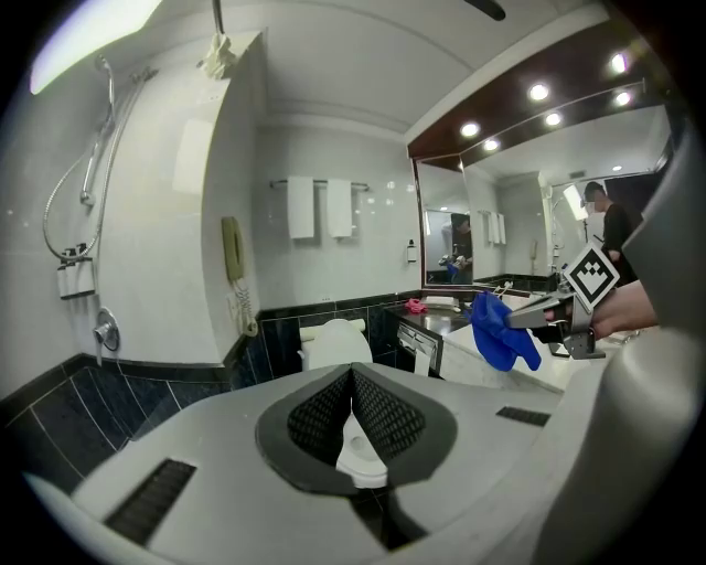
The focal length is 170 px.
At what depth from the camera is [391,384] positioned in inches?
3.05

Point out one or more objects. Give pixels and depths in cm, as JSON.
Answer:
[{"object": "toilet", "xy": [332, 343], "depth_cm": 84.8}, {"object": "cloth", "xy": [502, 332], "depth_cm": 20.9}]

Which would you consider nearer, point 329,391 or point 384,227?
point 329,391

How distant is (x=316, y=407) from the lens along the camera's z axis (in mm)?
70

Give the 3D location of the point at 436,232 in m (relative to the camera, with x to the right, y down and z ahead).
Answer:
(0.664, -0.374, 1.175)

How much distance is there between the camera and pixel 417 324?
2.758 feet

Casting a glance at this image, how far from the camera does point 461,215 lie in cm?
107.5

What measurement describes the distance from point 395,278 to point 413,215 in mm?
506

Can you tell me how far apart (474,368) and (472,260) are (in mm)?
863

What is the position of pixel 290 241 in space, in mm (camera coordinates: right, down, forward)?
(-348, -232, 930)

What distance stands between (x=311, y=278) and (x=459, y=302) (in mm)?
1060

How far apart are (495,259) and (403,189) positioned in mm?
1507

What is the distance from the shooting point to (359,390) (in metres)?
0.10

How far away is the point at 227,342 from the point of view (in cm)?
43.2

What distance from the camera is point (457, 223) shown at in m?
1.10

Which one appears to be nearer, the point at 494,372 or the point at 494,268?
the point at 494,372

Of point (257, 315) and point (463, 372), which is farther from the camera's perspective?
point (257, 315)

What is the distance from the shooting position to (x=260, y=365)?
29.25 inches
